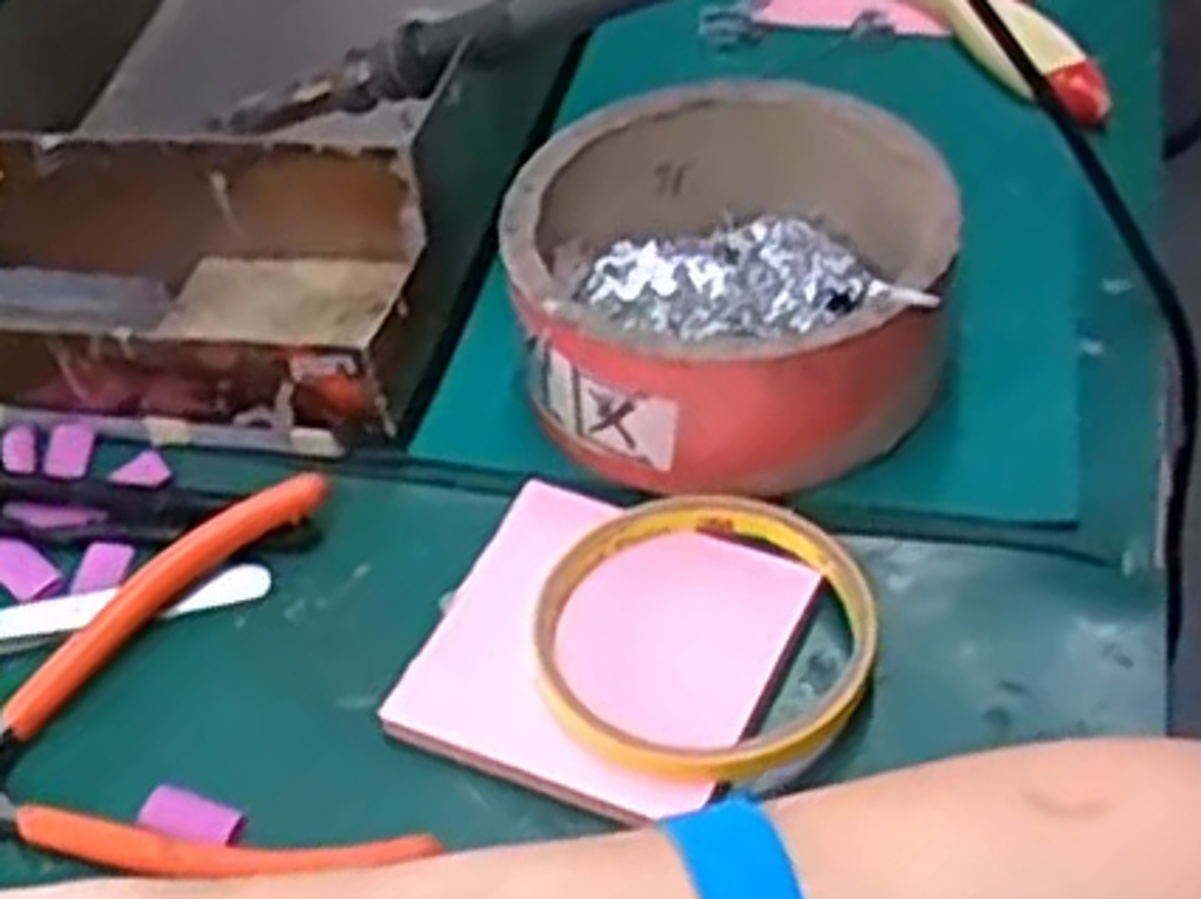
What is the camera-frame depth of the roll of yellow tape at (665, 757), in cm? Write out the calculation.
Edge pixels: (533, 642), (878, 642)
True span parallel to the image plane ≈ 8.7 cm
Span in the image = 878 − 533 = 345 px
Focal length ≈ 1680 px
Depth = focal length × true span ÷ span in the image = 1680 × 8.7 ÷ 345 = 42.4 cm
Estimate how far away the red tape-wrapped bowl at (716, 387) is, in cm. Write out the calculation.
Edge pixels: (498, 250), (962, 250)
True span parallel to the image plane ≈ 13.1 cm
Span in the image = 962 − 498 = 464 px
Depth = focal length × true span ÷ span in the image = 1680 × 13.1 ÷ 464 = 47.4 cm
